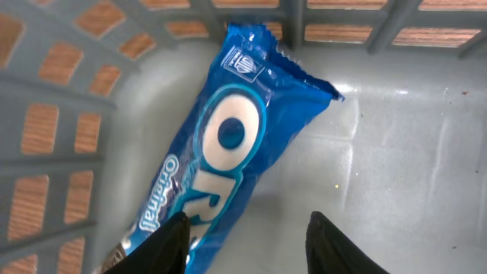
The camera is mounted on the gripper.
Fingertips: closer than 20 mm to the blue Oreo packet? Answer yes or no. no
